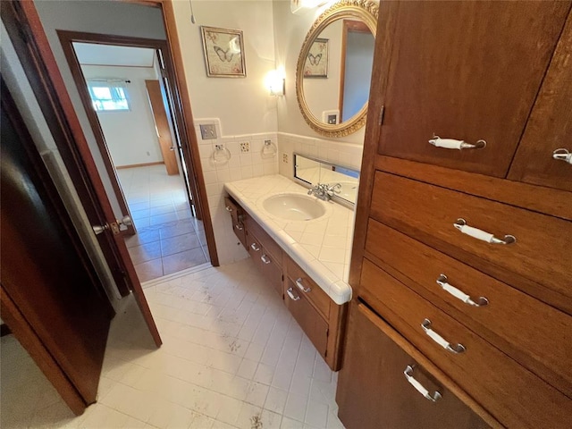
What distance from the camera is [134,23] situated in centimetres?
223

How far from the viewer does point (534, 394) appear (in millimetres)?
428

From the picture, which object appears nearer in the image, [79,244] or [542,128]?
[542,128]

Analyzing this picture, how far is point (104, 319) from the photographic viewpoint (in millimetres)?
1625

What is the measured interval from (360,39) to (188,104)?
3.71ft

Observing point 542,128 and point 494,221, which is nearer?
point 542,128

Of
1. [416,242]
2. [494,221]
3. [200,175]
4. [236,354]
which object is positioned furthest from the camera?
[200,175]

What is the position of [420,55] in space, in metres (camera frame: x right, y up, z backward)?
(0.26, 0.30, -0.45)

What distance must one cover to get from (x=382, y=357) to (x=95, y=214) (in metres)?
1.68

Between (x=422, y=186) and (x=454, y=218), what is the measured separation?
0.09 metres

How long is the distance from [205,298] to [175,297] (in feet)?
0.82

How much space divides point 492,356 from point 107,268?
2.14 meters

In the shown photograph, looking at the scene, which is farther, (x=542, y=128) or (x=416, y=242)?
(x=416, y=242)

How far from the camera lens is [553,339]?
378mm

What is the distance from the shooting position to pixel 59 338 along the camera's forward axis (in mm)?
1076

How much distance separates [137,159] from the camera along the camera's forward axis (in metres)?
6.00

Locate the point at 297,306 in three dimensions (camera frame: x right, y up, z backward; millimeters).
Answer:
(57, -466, -1188)

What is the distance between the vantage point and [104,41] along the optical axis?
7.07 ft

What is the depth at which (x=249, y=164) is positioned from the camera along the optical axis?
194 cm

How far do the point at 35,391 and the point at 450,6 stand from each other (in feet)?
7.54

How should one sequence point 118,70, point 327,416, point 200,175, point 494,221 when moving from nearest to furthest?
point 494,221
point 327,416
point 200,175
point 118,70

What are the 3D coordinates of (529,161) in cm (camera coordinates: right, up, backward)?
(37, 8, -35)

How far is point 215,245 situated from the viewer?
6.97ft
